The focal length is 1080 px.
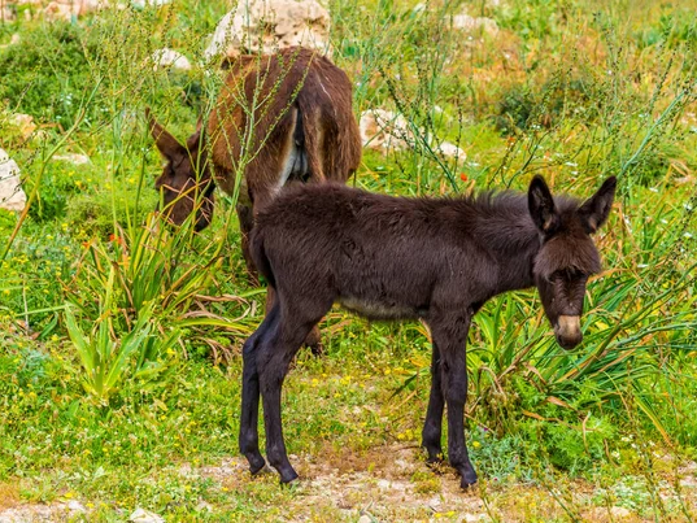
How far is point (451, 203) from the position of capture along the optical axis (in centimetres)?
614

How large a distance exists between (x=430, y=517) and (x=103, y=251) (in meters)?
3.11

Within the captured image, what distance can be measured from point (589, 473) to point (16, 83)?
746 cm

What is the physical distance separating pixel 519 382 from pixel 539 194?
1430 mm

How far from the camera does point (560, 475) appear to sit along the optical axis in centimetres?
606

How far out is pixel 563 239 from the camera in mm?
5592

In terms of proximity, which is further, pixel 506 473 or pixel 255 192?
pixel 255 192

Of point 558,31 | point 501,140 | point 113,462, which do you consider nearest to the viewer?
point 113,462

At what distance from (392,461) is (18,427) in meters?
2.13

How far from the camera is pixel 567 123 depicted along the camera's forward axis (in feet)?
31.3

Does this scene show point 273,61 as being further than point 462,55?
No

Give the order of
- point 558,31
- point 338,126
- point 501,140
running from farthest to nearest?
1. point 558,31
2. point 501,140
3. point 338,126

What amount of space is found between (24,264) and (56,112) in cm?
363

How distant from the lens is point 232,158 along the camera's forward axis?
687cm

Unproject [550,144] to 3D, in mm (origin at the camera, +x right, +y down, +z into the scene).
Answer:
(1850, -1067, 9878)

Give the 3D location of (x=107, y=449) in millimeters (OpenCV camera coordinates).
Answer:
(-1337, 1042, 5982)

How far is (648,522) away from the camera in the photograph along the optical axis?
5526mm

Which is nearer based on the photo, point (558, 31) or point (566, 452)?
point (566, 452)

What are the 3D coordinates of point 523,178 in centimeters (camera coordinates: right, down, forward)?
(158, -75, 973)

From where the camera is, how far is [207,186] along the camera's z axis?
7908 millimetres

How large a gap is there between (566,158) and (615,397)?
2.09m

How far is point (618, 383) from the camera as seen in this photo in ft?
21.8

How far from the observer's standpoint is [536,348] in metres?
6.70
